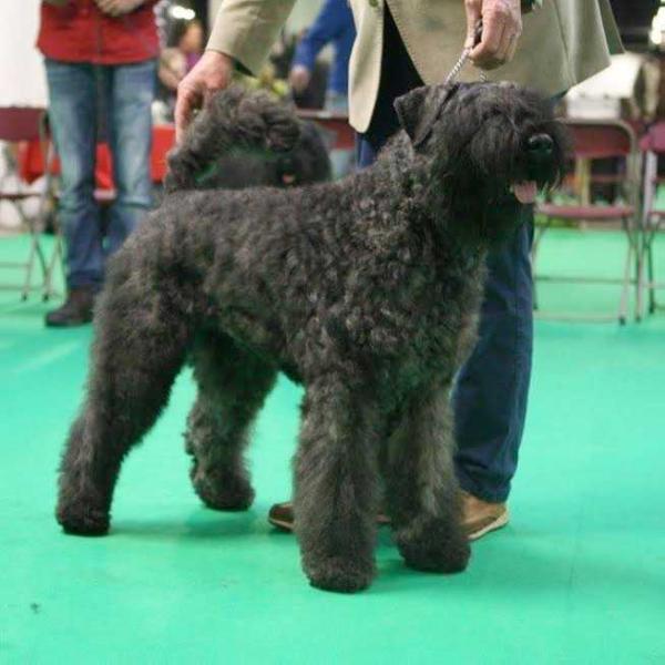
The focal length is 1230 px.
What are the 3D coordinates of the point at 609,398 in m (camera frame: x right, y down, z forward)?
(0.95, 0.23, 4.23)

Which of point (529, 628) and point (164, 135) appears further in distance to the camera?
point (164, 135)

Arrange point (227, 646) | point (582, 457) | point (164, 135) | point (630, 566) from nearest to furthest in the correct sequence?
point (227, 646) < point (630, 566) < point (582, 457) < point (164, 135)

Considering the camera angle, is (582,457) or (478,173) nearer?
(478,173)

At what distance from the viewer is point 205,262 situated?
250 centimetres

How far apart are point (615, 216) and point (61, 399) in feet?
10.5

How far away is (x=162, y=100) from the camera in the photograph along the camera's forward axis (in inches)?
461

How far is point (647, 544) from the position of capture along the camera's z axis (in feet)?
8.89

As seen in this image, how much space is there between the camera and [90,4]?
5.30m

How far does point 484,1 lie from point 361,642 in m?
1.18

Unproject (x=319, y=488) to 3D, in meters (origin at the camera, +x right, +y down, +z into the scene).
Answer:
(-0.02, 0.29, 2.29)

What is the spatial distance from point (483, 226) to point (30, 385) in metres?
2.57

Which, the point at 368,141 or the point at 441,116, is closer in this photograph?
the point at 441,116

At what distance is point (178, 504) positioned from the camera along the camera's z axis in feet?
9.70

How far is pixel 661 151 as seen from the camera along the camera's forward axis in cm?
607

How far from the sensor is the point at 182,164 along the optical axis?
2750mm

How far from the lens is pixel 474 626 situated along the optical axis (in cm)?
217

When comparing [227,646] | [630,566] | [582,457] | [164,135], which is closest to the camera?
[227,646]

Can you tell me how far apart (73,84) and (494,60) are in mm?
3462

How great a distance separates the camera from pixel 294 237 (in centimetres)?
237

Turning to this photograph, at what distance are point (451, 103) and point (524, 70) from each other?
52 centimetres

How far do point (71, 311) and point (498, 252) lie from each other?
3.66 meters

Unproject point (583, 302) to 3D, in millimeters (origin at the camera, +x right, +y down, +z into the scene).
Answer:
(1391, -169, 6793)
